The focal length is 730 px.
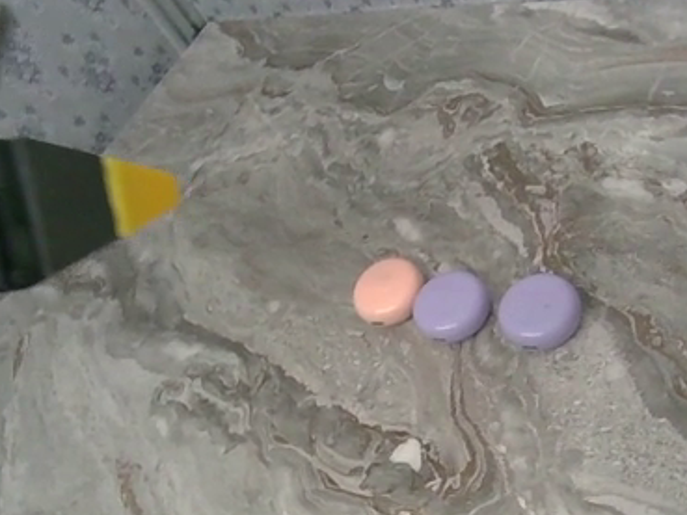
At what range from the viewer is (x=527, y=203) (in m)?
0.491

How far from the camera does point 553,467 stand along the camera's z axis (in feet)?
1.195

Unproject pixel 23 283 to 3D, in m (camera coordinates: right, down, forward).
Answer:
(-0.143, 0.013, 0.350)

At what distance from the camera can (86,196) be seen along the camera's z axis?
349 millimetres

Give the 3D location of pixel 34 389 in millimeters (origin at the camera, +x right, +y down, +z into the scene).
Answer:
(-252, 111, 629)

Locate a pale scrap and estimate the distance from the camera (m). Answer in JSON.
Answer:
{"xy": [404, 450], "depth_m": 0.417}

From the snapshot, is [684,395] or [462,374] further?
[462,374]

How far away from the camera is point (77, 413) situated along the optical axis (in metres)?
0.584

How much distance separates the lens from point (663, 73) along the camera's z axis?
506 millimetres

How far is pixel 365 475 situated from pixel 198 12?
2.310ft

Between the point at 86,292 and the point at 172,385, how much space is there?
17.9 centimetres

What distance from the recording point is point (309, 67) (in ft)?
2.434

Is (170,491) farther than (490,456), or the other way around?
(170,491)

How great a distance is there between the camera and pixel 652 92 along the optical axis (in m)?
0.500

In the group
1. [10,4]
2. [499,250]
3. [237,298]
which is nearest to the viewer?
[499,250]

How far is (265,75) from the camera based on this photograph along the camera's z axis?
0.776 metres

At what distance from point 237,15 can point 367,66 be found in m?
0.284

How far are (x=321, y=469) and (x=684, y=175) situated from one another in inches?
11.48
